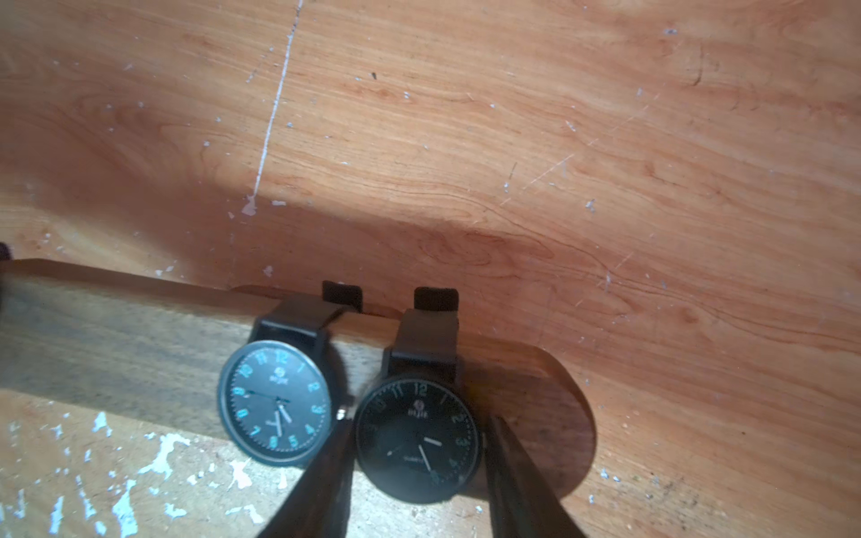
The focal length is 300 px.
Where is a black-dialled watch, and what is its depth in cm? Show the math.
Location: (417, 427)
Edge pixels: (358, 406), (458, 390)
Span in the image = √((458 − 358)² + (406 − 390)²) = 101 px
True span ≈ 3.1 cm
Depth = focal length × true span / span in the image = 300 × 3.1 / 101 = 9.2 cm
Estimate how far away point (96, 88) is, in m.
0.261
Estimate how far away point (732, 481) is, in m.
0.163
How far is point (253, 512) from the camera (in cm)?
19.5
